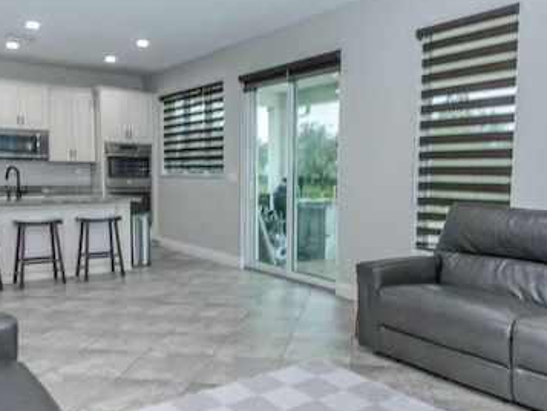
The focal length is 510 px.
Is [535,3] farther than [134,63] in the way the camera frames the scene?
No

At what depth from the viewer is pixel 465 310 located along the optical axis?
2.83 meters

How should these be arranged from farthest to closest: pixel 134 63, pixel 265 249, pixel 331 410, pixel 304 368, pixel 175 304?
pixel 134 63 → pixel 265 249 → pixel 175 304 → pixel 304 368 → pixel 331 410

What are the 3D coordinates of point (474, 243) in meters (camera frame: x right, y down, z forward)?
(1.40, 0.26, 3.50)

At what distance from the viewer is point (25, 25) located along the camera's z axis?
18.7ft

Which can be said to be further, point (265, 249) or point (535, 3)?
point (265, 249)

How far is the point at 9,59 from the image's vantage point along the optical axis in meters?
7.51

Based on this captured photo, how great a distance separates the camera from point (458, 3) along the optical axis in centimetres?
392

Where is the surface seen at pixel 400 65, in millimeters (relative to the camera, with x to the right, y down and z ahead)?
(1092, -1197, 4345)

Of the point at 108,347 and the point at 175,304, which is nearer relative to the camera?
the point at 108,347

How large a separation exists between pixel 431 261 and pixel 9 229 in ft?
14.8

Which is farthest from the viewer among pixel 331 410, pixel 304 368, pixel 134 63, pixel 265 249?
pixel 134 63

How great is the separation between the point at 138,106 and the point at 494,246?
6373 millimetres

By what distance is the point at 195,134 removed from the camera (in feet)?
24.5

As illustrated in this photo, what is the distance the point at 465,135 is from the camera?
12.8ft

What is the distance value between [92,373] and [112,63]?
18.9 ft

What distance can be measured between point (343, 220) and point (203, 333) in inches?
72.4

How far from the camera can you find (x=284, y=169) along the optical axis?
230 inches

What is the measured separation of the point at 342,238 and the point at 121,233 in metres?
2.87

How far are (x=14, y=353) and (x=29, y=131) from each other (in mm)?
6206

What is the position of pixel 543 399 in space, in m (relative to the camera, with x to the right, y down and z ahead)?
(1.35, 0.97, 2.48)

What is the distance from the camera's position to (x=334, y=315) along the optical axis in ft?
14.3

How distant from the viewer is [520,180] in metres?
3.58
